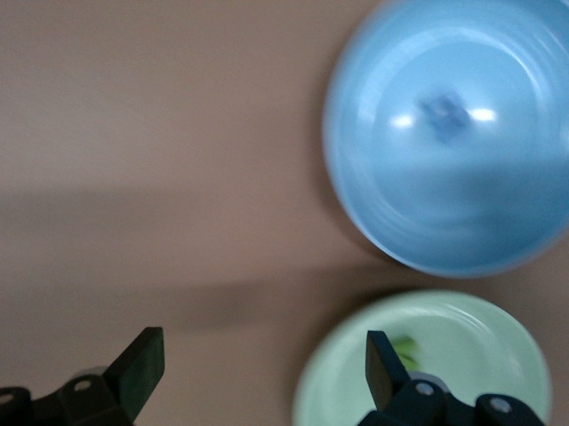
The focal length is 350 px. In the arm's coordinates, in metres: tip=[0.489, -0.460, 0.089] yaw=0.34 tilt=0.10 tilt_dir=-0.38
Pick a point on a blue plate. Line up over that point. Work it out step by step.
Blue plate: pixel (447, 111)
Spot straight below the gripper: (264, 281)
Offset right in the image ≈ 0.133 m
Offset up in the image ≈ 0.122 m
Image right, in the arm's axes = (cos(yaw), sin(yaw)) = (cos(0.34), sin(0.34)) = (0.943, 0.333)
Image up, in the arm's axes = (-sin(yaw), cos(yaw)) = (-0.333, 0.943)
Move = offset right × image right + offset up × image up = 0.133 × (0.943, 0.333) + 0.122 × (-0.333, 0.943) = (0.085, 0.159) m
New position = tip + move = (0.489, -0.460) + (0.085, 0.159) = (0.574, -0.301) m
Distance to move = √(0.085² + 0.159²) = 0.180 m
Lined up already (within 0.02 m)? 0.180 ≥ 0.02, so no
